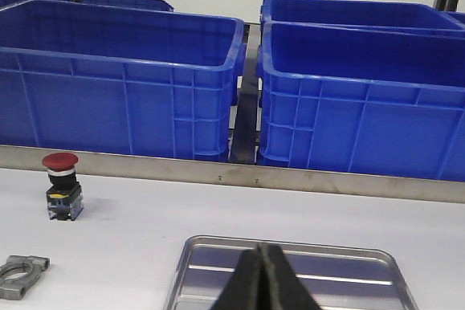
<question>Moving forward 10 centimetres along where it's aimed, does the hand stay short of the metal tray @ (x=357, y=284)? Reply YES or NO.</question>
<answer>YES</answer>
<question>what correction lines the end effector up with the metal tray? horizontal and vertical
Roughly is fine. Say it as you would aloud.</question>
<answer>right: ten centimetres, down: nineteen centimetres</answer>
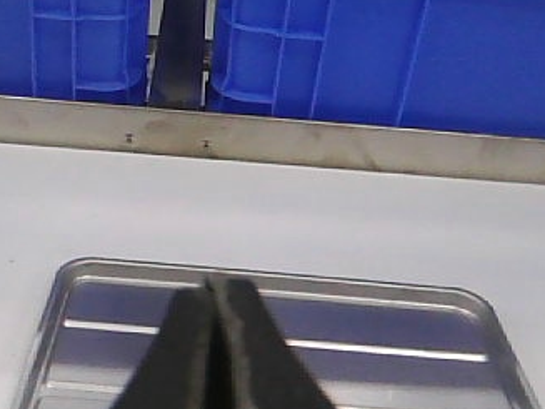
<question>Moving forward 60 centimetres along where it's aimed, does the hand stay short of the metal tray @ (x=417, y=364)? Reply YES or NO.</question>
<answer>NO</answer>
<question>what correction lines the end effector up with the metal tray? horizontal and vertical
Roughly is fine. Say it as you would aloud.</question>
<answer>right: ten centimetres, down: nineteen centimetres</answer>
